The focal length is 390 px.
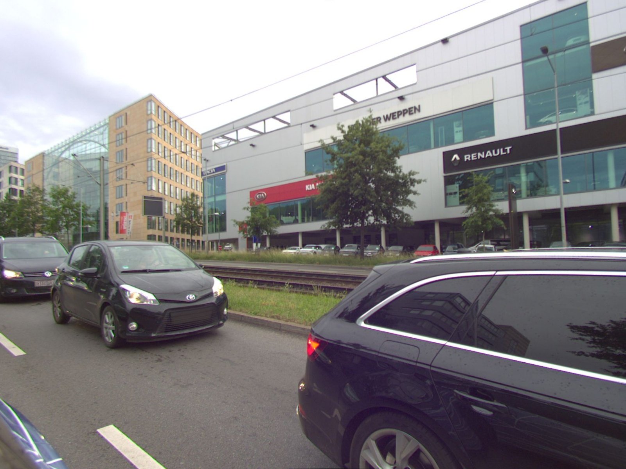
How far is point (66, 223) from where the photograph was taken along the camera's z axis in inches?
2728

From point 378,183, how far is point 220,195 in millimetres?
33751

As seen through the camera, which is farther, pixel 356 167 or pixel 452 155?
pixel 452 155

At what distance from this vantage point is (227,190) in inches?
2283

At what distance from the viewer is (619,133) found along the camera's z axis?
27.1 m

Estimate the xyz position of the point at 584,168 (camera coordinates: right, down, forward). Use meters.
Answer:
(20.63, -4.90, 28.66)

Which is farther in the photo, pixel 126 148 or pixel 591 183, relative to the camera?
pixel 126 148

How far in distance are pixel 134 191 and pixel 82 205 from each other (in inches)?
362

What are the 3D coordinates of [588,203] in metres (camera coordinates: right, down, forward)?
(20.66, -2.30, 28.32)

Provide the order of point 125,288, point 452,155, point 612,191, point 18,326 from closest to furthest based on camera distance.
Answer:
1. point 125,288
2. point 18,326
3. point 612,191
4. point 452,155

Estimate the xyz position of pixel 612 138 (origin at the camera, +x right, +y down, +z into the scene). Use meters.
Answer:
(21.79, -6.77, 27.32)

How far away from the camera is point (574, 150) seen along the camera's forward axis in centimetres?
2891

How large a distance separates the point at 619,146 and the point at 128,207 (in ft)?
249

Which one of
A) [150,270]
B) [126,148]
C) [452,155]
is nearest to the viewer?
[150,270]

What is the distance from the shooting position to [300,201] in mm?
48241

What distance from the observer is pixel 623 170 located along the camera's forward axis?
27012 millimetres

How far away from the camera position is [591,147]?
28.2m

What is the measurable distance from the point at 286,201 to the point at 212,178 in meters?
16.9

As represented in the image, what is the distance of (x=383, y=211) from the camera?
1197 inches

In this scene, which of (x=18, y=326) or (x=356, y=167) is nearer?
(x=18, y=326)

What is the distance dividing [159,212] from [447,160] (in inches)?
1346

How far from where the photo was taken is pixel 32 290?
9899 mm

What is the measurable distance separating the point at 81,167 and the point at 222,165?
33.3 m
